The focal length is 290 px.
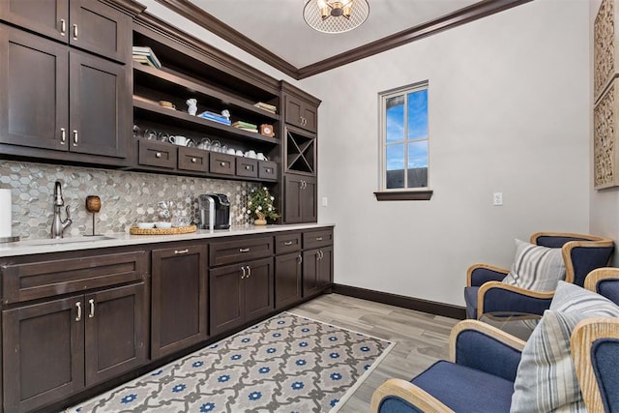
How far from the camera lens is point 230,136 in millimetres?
3189

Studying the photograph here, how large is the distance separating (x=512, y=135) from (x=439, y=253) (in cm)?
128

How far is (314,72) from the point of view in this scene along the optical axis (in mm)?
3916

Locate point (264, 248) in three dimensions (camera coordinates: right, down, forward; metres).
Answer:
(-0.43, 0.40, 2.81)

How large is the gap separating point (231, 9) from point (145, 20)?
88 centimetres

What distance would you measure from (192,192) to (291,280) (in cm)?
137

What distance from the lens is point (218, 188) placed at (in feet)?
10.4

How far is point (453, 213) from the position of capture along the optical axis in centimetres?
290

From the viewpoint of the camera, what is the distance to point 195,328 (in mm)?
2227

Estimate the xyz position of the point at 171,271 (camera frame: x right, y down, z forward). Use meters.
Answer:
(-0.99, 0.46, 2.08)

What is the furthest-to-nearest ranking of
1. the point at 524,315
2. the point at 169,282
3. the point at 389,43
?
the point at 389,43, the point at 169,282, the point at 524,315

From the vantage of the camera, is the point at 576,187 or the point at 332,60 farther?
the point at 332,60

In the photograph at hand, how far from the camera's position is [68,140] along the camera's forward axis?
185 cm

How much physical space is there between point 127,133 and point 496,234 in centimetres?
321

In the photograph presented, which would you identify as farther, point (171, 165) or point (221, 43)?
point (221, 43)

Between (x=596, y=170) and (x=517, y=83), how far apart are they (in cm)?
101

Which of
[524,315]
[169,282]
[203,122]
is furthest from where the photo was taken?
[203,122]

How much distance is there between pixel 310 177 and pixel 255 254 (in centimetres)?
147

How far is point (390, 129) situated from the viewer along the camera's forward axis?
3404 millimetres

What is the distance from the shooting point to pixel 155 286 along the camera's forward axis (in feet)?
6.52

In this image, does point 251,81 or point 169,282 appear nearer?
point 169,282

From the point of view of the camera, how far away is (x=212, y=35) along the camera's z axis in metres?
3.00

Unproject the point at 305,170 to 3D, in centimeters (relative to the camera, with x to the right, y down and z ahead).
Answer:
(-6, -49, 398)
